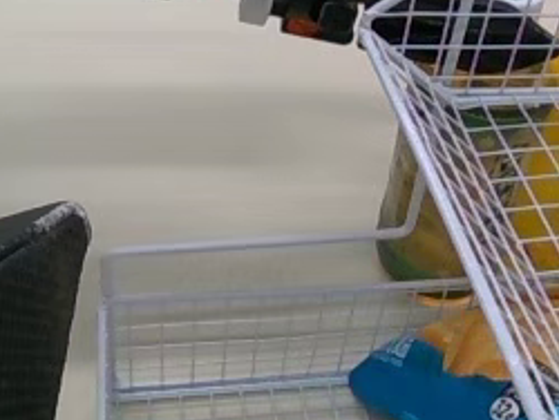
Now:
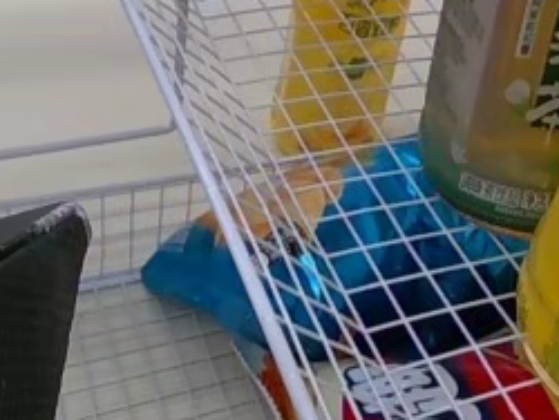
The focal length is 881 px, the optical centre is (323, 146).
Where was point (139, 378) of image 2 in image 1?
out of view
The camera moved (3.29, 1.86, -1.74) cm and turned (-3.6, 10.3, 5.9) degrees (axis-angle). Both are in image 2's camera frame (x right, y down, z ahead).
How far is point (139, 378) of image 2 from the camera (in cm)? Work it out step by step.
Match in image 1: out of view, so can't triangulate
Depth by eye ≈ 34.4 cm
